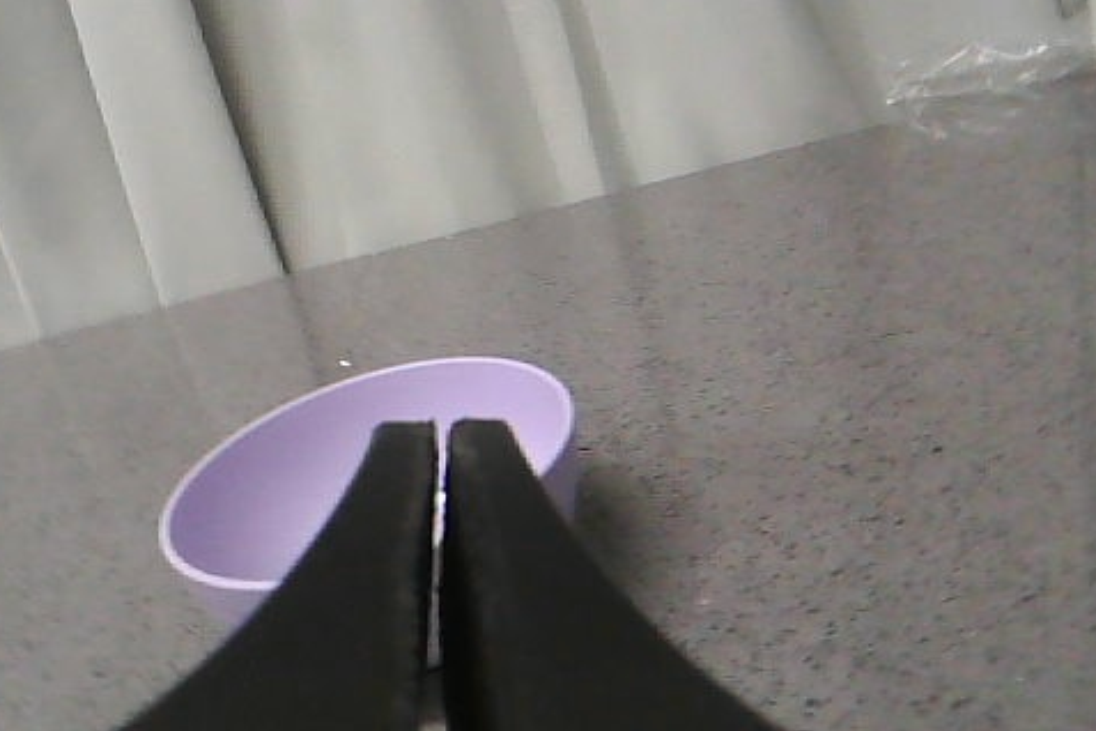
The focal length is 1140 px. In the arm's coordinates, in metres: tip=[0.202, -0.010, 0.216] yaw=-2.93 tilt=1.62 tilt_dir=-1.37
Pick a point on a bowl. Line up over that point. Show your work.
Bowl: pixel (258, 497)
Going straight down, the gripper lands: below the picture
Gap right in the picture: about -0.092 m
Gap up in the picture: about 0.240 m
Picture right, in the arm's axes = (cos(yaw), sin(yaw)) = (cos(-2.93), sin(-2.93)) = (-0.978, -0.210)
Picture up, in the arm's axes = (-sin(yaw), cos(yaw)) = (0.210, -0.978)
Move = gap right * picture right + gap up * picture up = -0.092 * (-0.978, -0.210) + 0.240 * (0.210, -0.978) = (0.140, -0.215) m
Target = tip + move = (0.202, -0.010) + (0.140, -0.215) = (0.342, -0.225) m
Distance to move = sqrt(0.140^2 + (-0.215)^2) = 0.257 m
Lined up already (within 0.02 m)? 0.257 >= 0.02, so no
